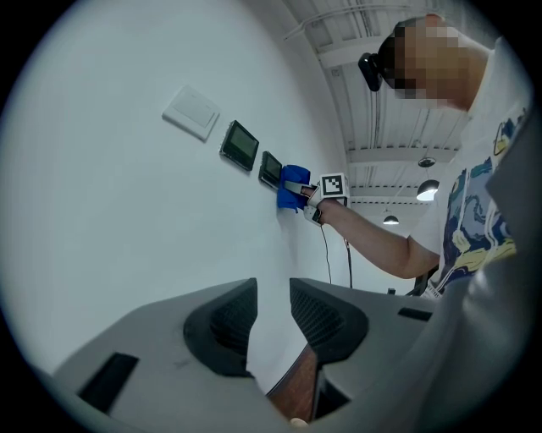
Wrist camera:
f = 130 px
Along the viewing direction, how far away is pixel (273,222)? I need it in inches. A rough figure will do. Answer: 15
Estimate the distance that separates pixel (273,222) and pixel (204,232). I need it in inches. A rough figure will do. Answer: 8
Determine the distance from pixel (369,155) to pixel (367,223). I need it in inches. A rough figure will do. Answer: 126
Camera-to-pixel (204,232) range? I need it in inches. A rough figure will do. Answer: 8
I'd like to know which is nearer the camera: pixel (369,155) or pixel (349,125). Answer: pixel (349,125)
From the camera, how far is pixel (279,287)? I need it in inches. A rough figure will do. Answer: 16
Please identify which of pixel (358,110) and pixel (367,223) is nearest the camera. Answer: pixel (367,223)
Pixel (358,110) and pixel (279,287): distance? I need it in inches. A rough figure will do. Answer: 111
